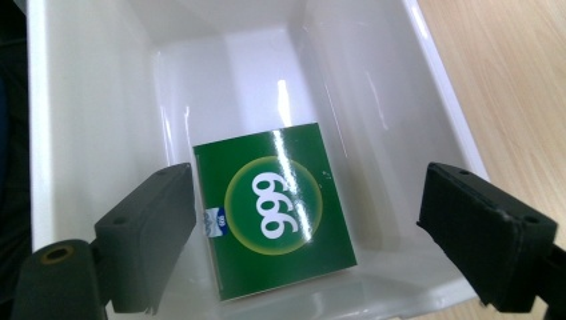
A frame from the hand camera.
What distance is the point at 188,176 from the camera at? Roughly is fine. 93 millimetres.
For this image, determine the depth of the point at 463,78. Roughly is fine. 275 millimetres.
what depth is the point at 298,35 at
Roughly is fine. 271 millimetres.
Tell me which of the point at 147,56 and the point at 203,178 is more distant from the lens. The point at 147,56.
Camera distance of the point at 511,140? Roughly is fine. 260 millimetres.
